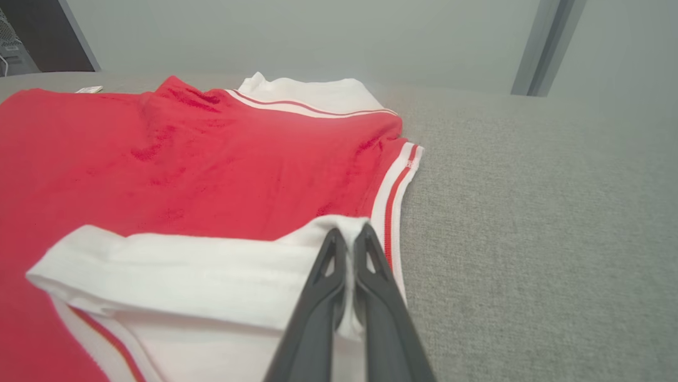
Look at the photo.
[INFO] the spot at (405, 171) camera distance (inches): 8
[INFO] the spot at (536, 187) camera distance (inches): 8
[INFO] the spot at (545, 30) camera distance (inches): 19
